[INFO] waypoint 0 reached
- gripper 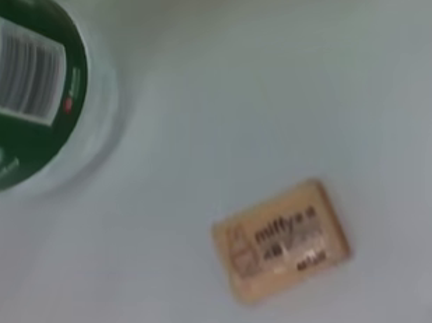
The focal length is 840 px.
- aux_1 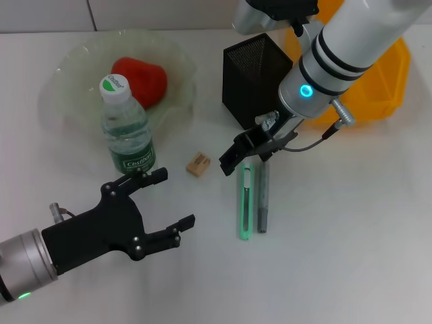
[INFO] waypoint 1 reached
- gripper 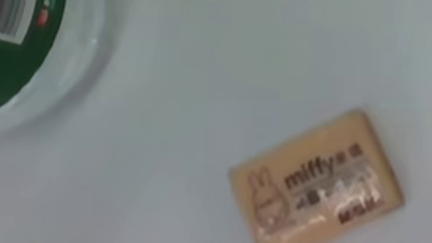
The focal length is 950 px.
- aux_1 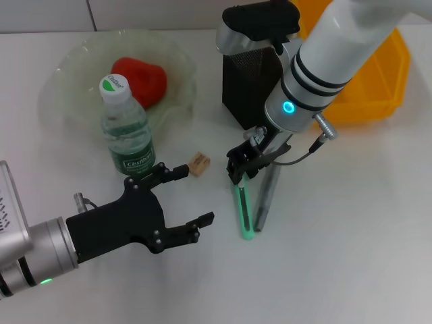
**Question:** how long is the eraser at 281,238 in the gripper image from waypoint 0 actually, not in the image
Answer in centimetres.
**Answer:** 3.2 centimeters

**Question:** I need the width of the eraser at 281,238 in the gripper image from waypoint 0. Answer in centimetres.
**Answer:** 2.2 centimeters

